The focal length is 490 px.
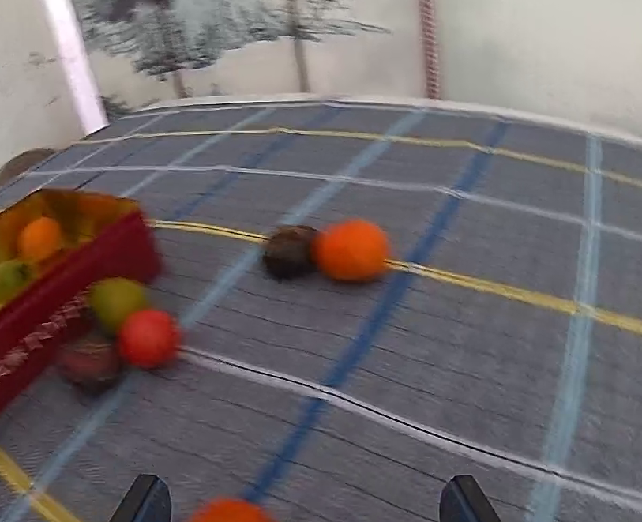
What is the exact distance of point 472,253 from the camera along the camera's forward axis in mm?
296

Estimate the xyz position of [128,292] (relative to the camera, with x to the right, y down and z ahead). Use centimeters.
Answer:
(-10.7, 1.5, 25.7)

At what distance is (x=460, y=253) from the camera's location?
29.6cm

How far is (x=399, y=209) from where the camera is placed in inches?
13.87

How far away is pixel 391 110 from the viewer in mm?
571

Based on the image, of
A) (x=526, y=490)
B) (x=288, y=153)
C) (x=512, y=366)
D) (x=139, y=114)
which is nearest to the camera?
(x=526, y=490)

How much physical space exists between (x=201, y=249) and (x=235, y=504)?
227 millimetres

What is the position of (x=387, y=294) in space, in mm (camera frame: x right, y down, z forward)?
(37, 18, 269)

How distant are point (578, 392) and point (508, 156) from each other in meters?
0.282

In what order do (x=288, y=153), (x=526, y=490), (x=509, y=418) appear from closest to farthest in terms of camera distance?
(x=526, y=490), (x=509, y=418), (x=288, y=153)

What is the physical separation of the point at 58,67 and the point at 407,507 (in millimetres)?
2084

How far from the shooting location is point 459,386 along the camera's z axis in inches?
8.16

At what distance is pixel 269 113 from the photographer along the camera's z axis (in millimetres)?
633

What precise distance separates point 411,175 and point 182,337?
23.8cm

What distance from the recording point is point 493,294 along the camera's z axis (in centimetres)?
25.8

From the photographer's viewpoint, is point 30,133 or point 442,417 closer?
point 442,417

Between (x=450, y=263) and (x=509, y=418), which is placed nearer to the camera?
(x=509, y=418)

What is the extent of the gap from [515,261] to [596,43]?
677mm

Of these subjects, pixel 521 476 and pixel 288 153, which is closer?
pixel 521 476

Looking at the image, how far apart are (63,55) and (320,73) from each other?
3.900 ft

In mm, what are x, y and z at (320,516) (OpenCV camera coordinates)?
(0, 93, 161)

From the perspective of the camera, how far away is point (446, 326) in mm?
241

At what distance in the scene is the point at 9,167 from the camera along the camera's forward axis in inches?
61.51
